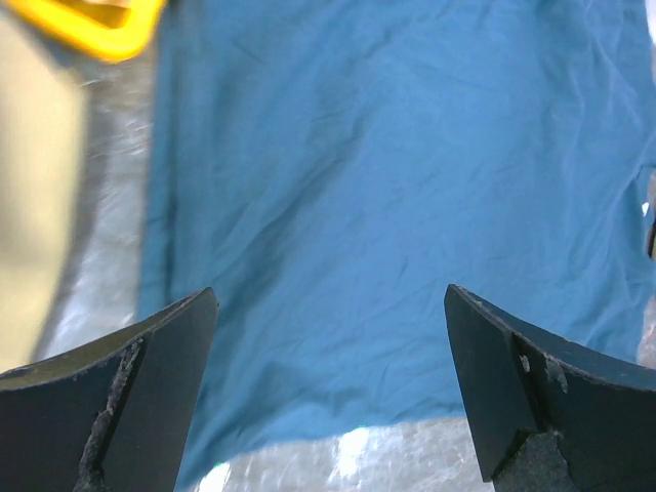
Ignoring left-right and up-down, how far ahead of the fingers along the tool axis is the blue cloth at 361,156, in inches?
7.9 inches
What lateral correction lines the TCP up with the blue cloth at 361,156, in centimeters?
2.6 centimeters right
